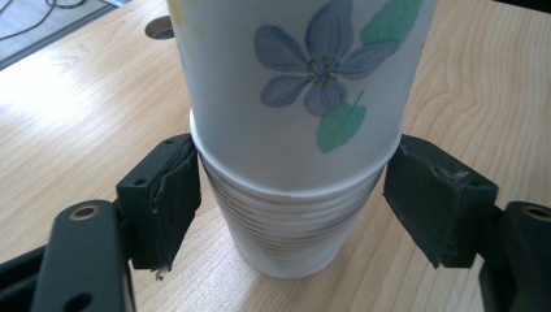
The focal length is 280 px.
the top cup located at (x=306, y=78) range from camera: 54 mm
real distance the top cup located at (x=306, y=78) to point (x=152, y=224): 54 mm
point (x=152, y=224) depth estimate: 74 mm
